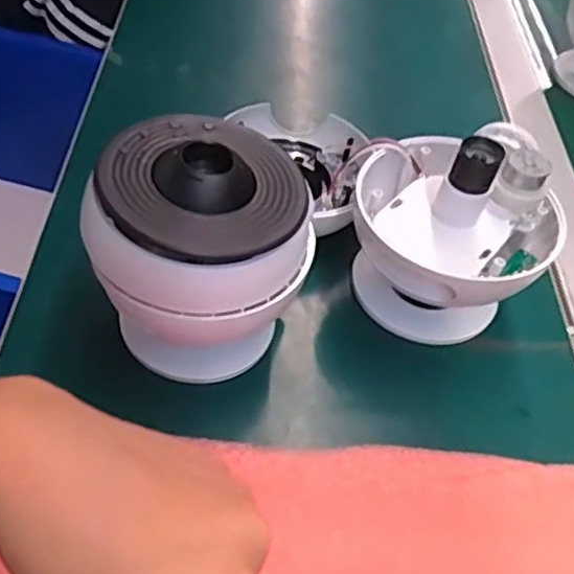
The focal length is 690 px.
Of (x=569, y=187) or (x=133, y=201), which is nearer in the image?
(x=133, y=201)

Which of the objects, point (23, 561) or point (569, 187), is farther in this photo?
point (569, 187)

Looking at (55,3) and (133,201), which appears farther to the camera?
(55,3)

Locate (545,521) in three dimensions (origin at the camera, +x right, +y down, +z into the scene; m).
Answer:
(0.126, 0.116, 0.356)

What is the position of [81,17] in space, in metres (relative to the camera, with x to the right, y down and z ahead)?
(-0.298, -0.387, 0.978)

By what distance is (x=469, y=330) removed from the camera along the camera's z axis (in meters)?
0.445

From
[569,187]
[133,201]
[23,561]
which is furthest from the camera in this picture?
[569,187]

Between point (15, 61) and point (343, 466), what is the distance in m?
0.832

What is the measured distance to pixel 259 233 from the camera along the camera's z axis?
12.77 inches

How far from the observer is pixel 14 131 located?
1.039 m

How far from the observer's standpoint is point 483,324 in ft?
1.471

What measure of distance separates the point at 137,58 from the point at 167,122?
0.281 metres

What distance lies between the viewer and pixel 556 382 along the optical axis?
43.1 centimetres

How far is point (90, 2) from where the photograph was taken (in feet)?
3.408

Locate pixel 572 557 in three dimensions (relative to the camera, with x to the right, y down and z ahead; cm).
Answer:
(13.6, 13.1, 34.6)

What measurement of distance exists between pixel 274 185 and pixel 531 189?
0.516 feet

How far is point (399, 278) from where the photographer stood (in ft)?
1.327

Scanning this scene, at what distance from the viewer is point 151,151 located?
34.6 cm

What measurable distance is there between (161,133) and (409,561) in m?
0.244

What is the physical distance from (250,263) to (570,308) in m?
0.246

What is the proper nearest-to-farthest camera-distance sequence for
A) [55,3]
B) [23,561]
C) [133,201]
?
[23,561]
[133,201]
[55,3]

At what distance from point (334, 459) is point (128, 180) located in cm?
17.7

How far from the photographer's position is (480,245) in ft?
1.335
